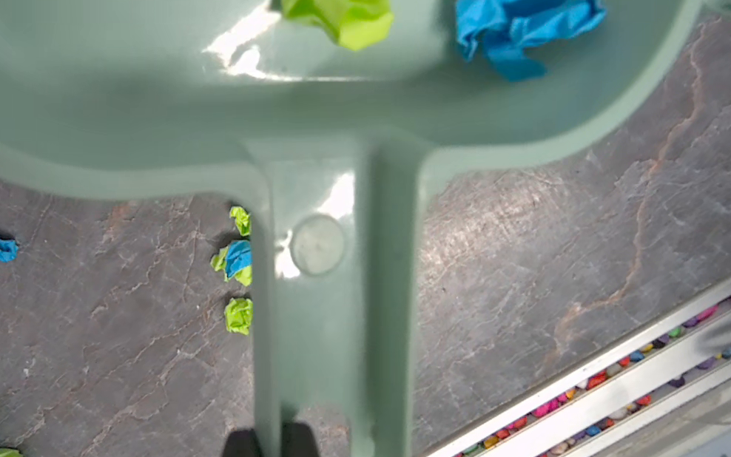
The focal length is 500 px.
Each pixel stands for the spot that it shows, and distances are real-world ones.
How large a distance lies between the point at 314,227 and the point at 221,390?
0.303 m

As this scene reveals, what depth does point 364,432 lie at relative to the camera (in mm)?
100

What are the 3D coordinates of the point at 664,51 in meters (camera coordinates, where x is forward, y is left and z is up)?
(0.096, -0.049, 0.029)

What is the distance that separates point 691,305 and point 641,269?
4.3cm

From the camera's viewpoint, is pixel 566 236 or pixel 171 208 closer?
pixel 171 208

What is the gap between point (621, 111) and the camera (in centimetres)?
9.4

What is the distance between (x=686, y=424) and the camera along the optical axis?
0.406 m

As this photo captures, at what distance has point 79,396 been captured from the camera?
33.5cm

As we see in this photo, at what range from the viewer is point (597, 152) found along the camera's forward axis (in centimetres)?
35.0

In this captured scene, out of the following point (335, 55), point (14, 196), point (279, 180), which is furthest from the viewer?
point (14, 196)

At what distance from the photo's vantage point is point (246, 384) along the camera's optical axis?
0.351 m

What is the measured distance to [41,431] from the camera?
0.338 metres

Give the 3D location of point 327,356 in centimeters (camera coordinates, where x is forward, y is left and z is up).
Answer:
(9.2, 0.8, -2.1)

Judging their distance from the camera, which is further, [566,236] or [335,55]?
[566,236]

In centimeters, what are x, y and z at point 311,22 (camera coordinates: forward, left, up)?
(9.6, 1.1, 3.8)

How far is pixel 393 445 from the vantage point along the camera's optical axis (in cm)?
9.6

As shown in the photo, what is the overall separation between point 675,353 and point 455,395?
0.483ft

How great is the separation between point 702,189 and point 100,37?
382mm

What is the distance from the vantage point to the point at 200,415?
1.157 ft

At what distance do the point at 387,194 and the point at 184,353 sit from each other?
0.299 meters

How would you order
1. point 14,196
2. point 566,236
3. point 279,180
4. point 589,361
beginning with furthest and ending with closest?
1. point 589,361
2. point 566,236
3. point 14,196
4. point 279,180

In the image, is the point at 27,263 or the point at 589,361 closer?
the point at 27,263

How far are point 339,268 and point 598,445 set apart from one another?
37.9cm
